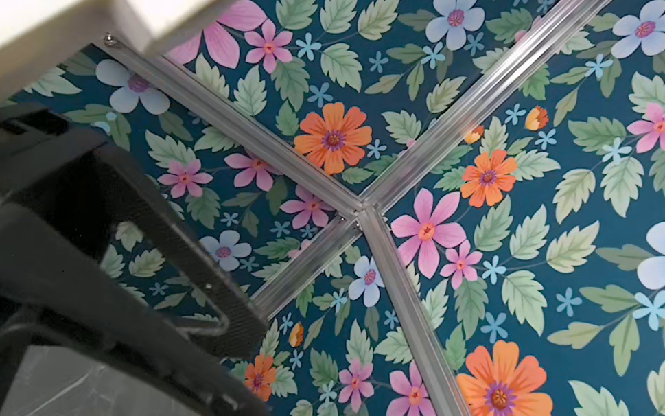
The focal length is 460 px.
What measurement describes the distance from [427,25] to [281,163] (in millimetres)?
276

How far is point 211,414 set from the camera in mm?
111

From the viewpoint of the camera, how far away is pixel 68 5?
0.361ft

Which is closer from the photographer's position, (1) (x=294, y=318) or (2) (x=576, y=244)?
(2) (x=576, y=244)

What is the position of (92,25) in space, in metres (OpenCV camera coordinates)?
(-0.062, -0.045, 0.123)

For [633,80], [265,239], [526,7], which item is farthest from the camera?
[265,239]

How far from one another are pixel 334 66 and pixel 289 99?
0.076 metres

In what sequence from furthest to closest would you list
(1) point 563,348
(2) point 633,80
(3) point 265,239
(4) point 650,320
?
(3) point 265,239 > (2) point 633,80 > (1) point 563,348 > (4) point 650,320

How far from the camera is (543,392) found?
49.3 centimetres

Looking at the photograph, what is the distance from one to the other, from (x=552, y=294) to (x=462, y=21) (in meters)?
0.365

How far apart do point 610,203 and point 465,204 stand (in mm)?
195

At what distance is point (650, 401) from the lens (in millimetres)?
421

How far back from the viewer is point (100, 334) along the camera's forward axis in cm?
10.0

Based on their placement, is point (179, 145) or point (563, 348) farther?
point (179, 145)

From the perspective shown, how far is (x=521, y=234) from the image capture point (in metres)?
0.582

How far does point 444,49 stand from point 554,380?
1.412 ft

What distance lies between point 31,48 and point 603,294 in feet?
1.764

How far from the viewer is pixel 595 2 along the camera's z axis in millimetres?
634

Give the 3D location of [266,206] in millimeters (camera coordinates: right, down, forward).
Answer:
(-103, -3, 762)

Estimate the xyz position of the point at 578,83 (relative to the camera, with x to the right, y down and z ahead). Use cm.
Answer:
(34.1, -16.1, 61.0)

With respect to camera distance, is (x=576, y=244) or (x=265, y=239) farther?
(x=265, y=239)

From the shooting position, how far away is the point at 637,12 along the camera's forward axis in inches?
23.23

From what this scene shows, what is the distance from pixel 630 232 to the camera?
48.9 centimetres
